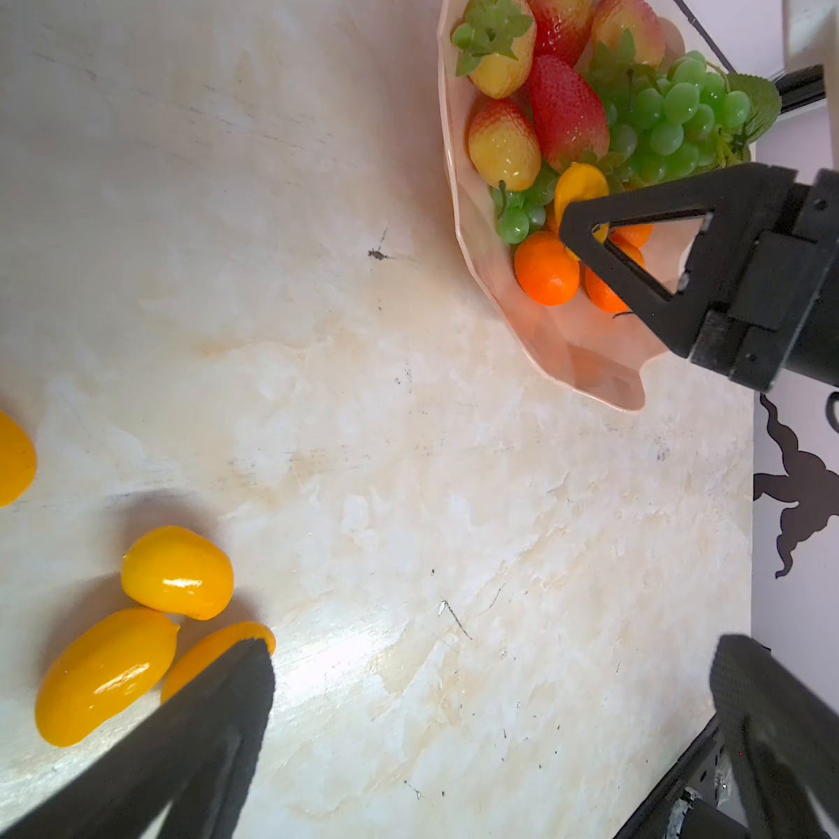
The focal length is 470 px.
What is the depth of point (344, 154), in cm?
21.5
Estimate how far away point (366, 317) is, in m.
0.225
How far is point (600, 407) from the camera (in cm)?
36.9
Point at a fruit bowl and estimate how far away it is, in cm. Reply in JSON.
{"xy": [590, 347], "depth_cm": 30.2}
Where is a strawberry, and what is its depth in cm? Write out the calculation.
Location: (567, 106)
Edge pixels: (533, 116), (601, 103)
Size in the image = √((601 - 533)² + (116 - 103)²) = 69 px
Physical size ≈ 3.5 cm
Distance from the camera = focal length · physical size / size in the image = 470 · 3.5 / 69 = 23.8 cm
